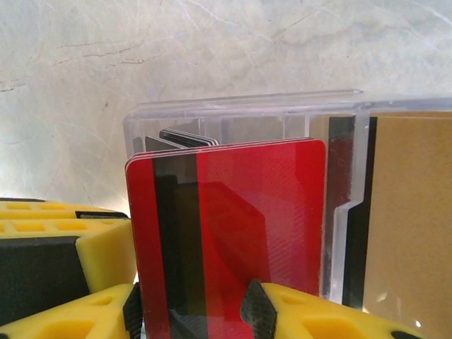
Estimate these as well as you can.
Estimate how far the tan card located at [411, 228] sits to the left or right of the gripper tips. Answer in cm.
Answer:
Approximately 5.4 centimetres to the right.
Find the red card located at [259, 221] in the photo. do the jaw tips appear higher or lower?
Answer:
The jaw tips are lower in the photo.
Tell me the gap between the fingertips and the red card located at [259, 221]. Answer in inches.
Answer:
Estimated at 1.2 inches.
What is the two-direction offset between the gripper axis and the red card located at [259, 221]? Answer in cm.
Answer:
The gripper should go 1.8 centimetres to the right and 2.4 centimetres up.
